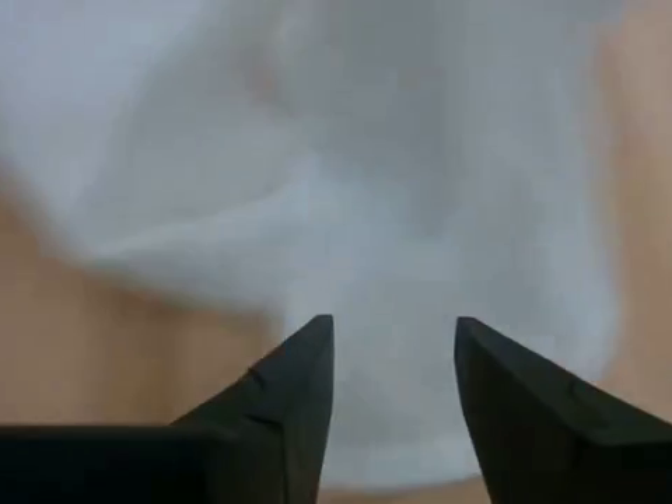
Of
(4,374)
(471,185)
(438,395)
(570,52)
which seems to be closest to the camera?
(4,374)

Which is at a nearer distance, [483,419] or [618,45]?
[483,419]

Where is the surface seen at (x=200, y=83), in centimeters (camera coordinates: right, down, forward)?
(-5.5, -6.8, 18.6)

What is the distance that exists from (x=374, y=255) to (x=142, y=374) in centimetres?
9.2

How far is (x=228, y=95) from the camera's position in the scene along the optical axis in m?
0.188

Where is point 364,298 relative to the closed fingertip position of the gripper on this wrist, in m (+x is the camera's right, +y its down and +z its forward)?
(-0.005, -0.001, 0.064)

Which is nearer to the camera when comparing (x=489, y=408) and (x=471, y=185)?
(x=489, y=408)

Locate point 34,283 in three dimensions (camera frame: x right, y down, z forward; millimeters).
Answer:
(-95, 10, 146)

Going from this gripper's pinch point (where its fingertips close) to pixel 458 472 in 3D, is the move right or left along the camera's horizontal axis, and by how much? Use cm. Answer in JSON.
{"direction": "right", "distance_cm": 2.8}

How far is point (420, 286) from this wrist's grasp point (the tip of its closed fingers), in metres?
0.074

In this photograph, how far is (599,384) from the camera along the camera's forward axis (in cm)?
18.5

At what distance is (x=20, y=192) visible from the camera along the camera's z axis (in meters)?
0.154

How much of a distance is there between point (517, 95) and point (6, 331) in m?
0.239

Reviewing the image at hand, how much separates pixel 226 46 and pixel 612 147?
0.670 ft

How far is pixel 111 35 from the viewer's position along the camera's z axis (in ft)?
0.601

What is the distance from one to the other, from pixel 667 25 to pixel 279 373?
36.5 centimetres

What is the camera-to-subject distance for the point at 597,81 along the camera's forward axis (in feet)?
0.832

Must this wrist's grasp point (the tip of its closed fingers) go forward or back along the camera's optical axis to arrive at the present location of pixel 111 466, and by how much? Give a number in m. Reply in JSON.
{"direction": "back", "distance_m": 0.073}

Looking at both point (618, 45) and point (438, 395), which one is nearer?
point (438, 395)

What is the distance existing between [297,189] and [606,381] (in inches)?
6.03

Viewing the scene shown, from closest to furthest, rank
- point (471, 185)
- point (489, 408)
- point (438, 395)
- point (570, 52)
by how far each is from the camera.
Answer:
point (489, 408) < point (438, 395) < point (471, 185) < point (570, 52)

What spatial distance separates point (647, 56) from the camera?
0.276m

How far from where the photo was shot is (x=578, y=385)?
0.227ft

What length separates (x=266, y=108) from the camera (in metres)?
0.190

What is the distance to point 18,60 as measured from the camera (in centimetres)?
17.0

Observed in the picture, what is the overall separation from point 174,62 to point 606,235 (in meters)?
0.212

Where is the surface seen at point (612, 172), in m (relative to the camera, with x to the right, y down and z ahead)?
(0.146, -0.042, 0.231)
